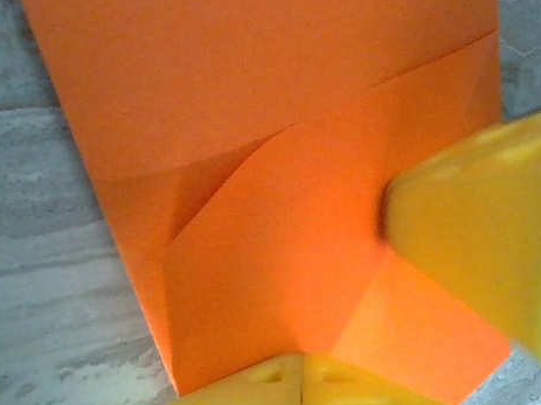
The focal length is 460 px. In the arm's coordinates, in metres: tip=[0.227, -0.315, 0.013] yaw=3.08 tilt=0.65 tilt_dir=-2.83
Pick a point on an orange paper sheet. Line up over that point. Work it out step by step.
Orange paper sheet: pixel (250, 75)
Where the gripper would land: (295, 377)
Error right in the image ~ -0.009 m
Error up in the image ~ 0.059 m
Image right, in the arm's axes = (cos(yaw), sin(yaw)) = (cos(3.08), sin(3.08)) = (-0.998, 0.062)
Image up, in the arm's axes = (-sin(yaw), cos(yaw)) = (-0.062, -0.998)
Move = error right * image right + error up * image up = -0.009 * (-0.998, 0.062) + 0.059 * (-0.062, -0.998) = (0.005, -0.059) m
New position = tip + move = (0.227, -0.315) + (0.005, -0.059) = (0.232, -0.374) m
Length of the move = sqrt(0.005**2 + (-0.059)**2) = 0.059 m
Lined up to begin with (within 0.02 m)? 0.059 >= 0.02, so no
